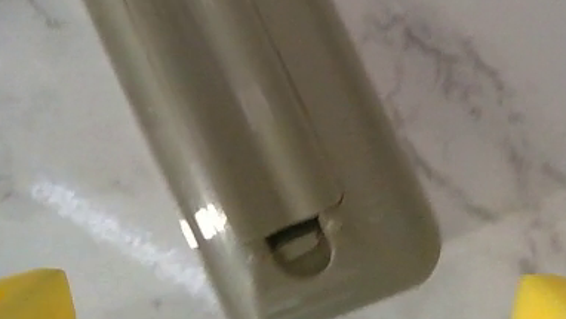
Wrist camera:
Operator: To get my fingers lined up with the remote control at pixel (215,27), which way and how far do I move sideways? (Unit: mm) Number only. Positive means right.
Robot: -15
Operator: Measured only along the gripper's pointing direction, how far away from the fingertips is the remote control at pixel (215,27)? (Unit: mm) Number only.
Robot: 37
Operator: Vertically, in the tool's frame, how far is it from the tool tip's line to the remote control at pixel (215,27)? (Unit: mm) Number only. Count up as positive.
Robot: 33
